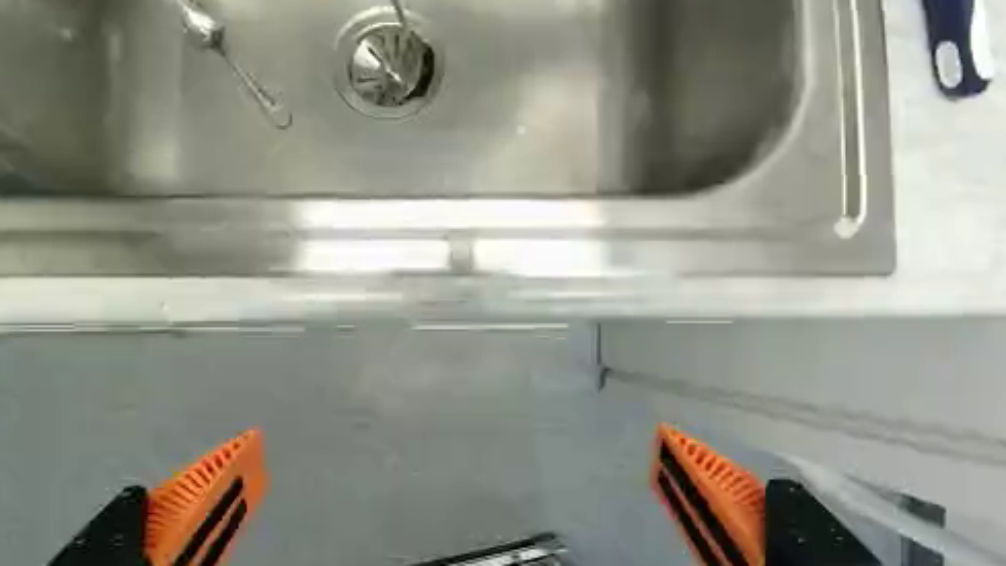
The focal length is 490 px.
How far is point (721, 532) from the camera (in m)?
0.135
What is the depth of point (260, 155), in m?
0.360
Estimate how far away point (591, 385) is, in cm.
112.7
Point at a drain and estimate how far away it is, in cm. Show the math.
Pixel: (387, 64)
Edge pixels: (338, 63), (441, 63)
Apparent size = 441 - 338 = 103 px
True size ≈ 7.8 cm
Depth = focal length × true size / apparent size = 490 × 7.8 / 103 = 37.1 cm
